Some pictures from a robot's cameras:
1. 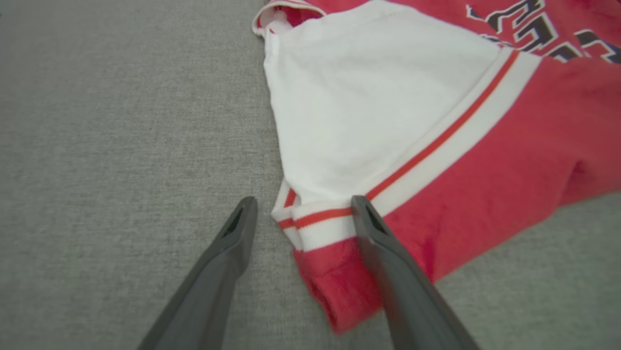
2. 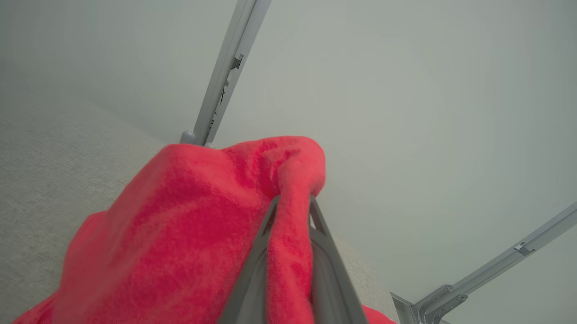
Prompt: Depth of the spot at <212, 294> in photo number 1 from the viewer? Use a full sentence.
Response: The camera's distance to the spot at <212, 294> in photo number 1 comes out to 6.4 cm.

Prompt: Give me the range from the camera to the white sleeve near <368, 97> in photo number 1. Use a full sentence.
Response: The range from the camera to the white sleeve near <368, 97> in photo number 1 is 11.6 cm.

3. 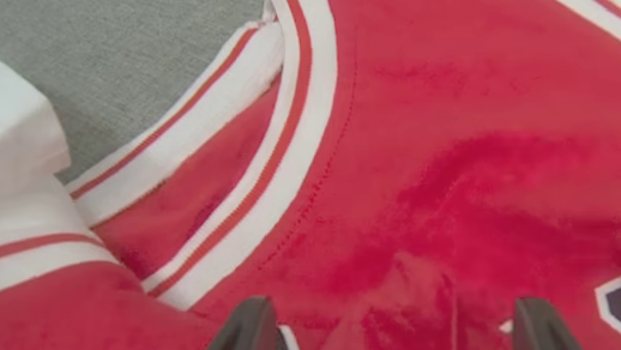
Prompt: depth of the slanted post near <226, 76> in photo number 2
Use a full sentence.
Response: Measured from the camera, the slanted post near <226, 76> in photo number 2 is 57.4 cm away.

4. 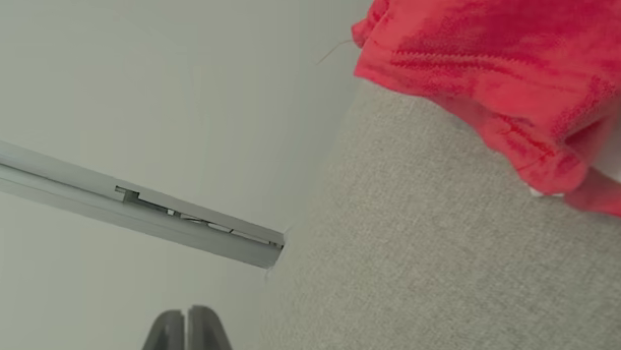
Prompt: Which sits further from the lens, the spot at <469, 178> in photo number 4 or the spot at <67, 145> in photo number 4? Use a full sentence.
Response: Between the spot at <67, 145> in photo number 4 and the spot at <469, 178> in photo number 4, the greater distance from the camera belongs to the spot at <67, 145> in photo number 4.

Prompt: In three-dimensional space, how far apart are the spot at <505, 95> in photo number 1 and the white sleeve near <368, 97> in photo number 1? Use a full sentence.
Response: The 3D distance between the spot at <505, 95> in photo number 1 and the white sleeve near <368, 97> in photo number 1 comes to 6.6 cm.

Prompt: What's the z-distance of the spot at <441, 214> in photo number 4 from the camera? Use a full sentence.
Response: The spot at <441, 214> in photo number 4 is at a depth of 24.9 cm.

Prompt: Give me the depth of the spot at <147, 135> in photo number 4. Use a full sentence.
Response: From where the picture was taken, the spot at <147, 135> in photo number 4 is about 66.6 cm away.

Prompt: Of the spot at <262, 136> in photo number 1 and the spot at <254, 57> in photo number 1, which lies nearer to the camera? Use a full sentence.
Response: Of the spot at <262, 136> in photo number 1 and the spot at <254, 57> in photo number 1, the lower depth value goes to the spot at <262, 136> in photo number 1.

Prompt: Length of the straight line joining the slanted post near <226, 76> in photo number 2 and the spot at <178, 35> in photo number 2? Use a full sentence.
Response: The spot at <178, 35> in photo number 2 lies at a distance from the slanted post near <226, 76> in photo number 2 of about 14.6 cm.

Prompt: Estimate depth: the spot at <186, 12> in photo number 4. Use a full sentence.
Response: The camera sees the spot at <186, 12> in photo number 4 at a depth of 64.4 cm.

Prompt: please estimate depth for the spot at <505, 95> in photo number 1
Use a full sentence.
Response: The depth of the spot at <505, 95> in photo number 1 is 11.0 cm.

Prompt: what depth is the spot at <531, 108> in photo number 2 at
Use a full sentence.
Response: The photo places the spot at <531, 108> in photo number 2 at a depth of 50.1 cm.

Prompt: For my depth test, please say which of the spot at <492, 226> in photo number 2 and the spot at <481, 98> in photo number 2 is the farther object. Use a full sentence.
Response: As for the spot at <492, 226> in photo number 2 and the spot at <481, 98> in photo number 2, the farther away is the spot at <492, 226> in photo number 2.

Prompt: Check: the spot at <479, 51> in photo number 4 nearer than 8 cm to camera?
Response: no

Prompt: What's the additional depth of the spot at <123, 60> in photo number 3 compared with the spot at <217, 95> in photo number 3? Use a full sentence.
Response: Compared with the spot at <217, 95> in photo number 3, the spot at <123, 60> in photo number 3 is farther from the lens by 4.6 cm.

